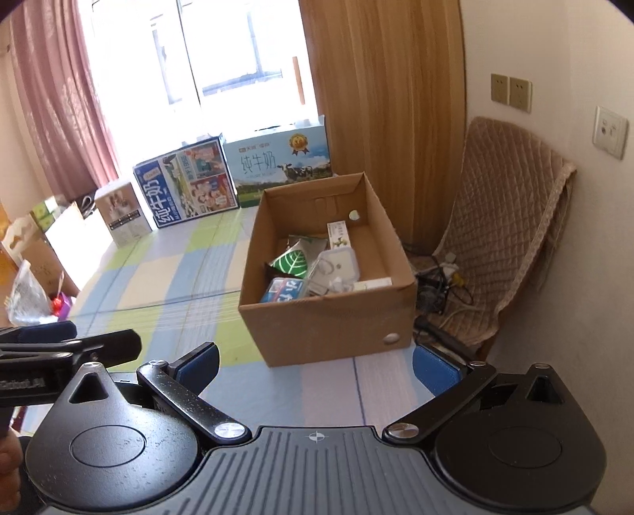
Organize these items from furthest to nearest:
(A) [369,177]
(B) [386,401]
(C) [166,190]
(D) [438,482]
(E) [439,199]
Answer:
(E) [439,199]
(A) [369,177]
(C) [166,190]
(B) [386,401]
(D) [438,482]

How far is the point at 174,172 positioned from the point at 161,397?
80.7cm

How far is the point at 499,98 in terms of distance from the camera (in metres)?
0.606

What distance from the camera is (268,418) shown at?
35.7 cm

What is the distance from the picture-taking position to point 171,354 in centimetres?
46.5

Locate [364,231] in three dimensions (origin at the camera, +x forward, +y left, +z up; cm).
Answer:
(64.2, -10.7, 9.3)

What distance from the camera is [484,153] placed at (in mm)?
705

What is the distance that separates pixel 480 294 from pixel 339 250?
1.896 feet

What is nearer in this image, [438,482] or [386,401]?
[438,482]

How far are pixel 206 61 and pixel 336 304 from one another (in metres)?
3.186

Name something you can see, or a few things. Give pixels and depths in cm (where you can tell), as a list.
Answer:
- white carton (339, 235): 59.7 cm
- blue pack (284, 289): 41.1 cm
- clear lidded container (337, 266)
- open cardboard box (329, 325): 36.3 cm
- green leaf packet (292, 264): 49.8 cm
- checked tablecloth (159, 285): 62.0 cm

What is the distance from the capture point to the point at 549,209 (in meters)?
0.489

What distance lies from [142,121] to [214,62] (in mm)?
1269

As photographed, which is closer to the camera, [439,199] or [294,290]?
[294,290]

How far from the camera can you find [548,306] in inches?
24.64

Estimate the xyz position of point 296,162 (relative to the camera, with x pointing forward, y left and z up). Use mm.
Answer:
(733, 52, 290)

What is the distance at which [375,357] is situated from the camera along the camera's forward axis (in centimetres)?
40.5

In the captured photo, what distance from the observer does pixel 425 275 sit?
83.4cm
